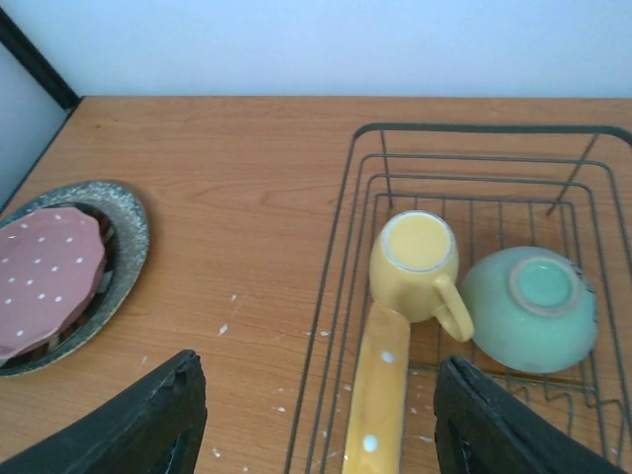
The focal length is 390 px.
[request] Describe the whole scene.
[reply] A wire dish rack on a wooden surface holds an upside-down yellow mug, an upside-down pale green bowl and a long yellow item with light spots. To the left, a pink spotted dish sits on top of a dark speckled plate. Two black gripper fingers reach in from the bottom of the view.
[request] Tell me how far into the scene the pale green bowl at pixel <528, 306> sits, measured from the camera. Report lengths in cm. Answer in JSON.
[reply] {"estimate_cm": 30.8}
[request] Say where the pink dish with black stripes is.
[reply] The pink dish has pale spots rather than black stripes, and it is on the left, on top of a dark speckled plate.
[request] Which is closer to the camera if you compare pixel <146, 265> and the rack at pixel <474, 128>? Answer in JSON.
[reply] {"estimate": "rack at pixel <474, 128>"}
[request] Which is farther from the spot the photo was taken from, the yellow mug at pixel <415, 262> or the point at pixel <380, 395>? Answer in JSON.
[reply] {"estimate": "yellow mug"}
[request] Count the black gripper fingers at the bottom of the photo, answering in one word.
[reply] Two
